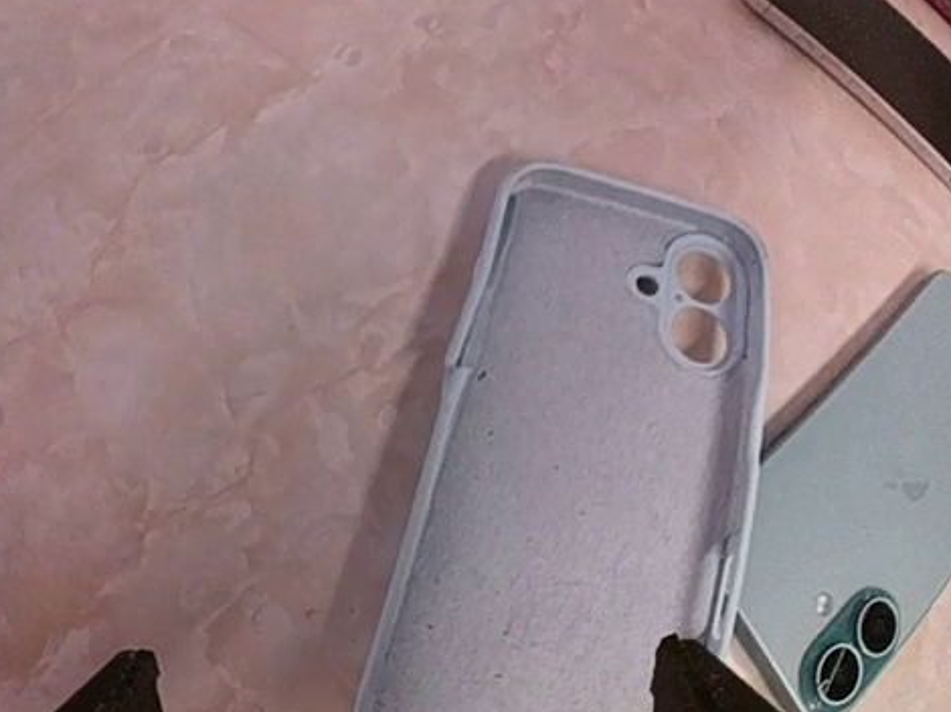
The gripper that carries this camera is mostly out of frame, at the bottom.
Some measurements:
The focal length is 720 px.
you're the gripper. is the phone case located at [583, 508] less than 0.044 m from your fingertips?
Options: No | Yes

No

